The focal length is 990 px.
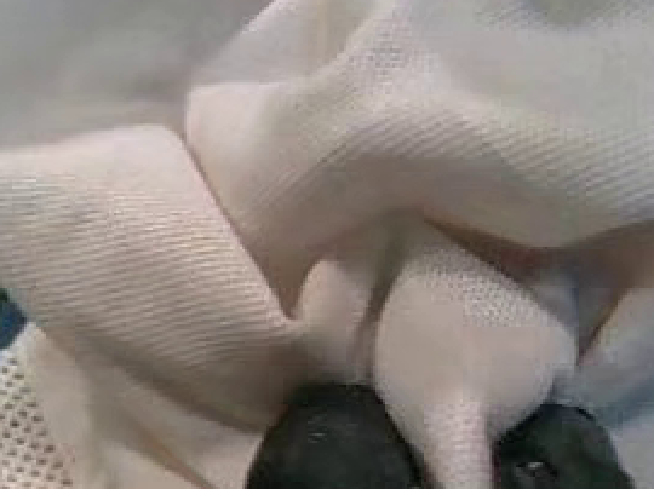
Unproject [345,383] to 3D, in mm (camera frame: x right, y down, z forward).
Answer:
(1, 13, 85)

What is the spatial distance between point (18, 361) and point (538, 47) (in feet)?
0.229

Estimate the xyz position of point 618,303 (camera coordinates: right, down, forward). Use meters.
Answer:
(0.026, 0.005, 0.085)

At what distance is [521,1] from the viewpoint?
7.9 centimetres

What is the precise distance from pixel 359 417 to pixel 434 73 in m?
0.028

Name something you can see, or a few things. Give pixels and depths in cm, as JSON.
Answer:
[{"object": "white shirt", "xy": [611, 78], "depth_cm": 7.6}]

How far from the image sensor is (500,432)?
76mm

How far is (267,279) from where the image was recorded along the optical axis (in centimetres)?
8.9

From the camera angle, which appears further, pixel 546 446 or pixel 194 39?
pixel 194 39

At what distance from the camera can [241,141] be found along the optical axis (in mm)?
91

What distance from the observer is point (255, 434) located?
0.302 feet

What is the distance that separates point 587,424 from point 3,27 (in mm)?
67

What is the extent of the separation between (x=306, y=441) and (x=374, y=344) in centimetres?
1.3

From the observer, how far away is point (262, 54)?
0.324 feet

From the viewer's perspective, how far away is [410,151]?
0.258 ft

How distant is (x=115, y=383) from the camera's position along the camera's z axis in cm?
9.8

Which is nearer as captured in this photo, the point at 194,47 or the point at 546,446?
the point at 546,446
